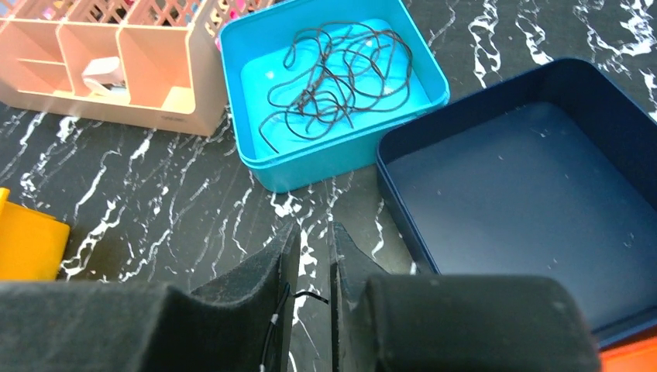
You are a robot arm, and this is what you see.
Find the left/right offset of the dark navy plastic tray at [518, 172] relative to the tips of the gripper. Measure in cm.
Roughly 17.3 centimetres to the right.
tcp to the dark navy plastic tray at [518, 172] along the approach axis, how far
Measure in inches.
Estimated 4.4 inches.
